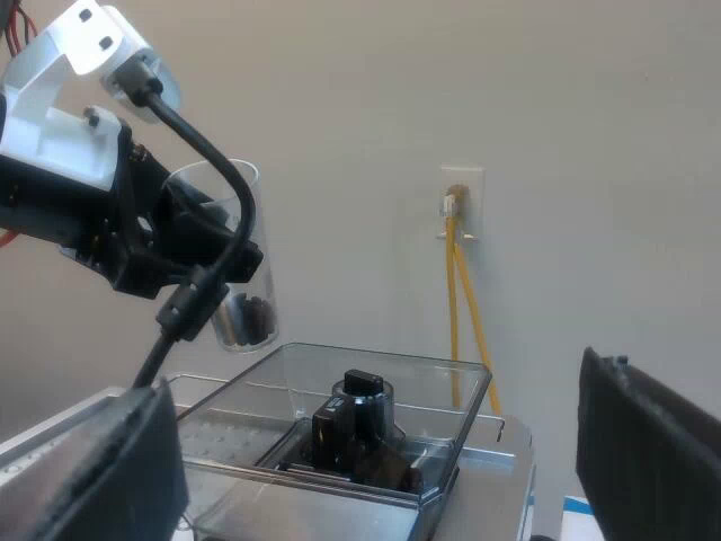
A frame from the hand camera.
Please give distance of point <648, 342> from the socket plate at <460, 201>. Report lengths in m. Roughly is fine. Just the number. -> 0.35
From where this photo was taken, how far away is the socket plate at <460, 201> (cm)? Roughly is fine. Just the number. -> 107
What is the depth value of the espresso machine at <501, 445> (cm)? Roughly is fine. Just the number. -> 43
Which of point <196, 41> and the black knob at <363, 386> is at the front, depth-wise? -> black knob at <363, 386>
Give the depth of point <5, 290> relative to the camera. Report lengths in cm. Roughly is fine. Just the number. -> 139
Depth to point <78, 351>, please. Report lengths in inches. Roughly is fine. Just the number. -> 54
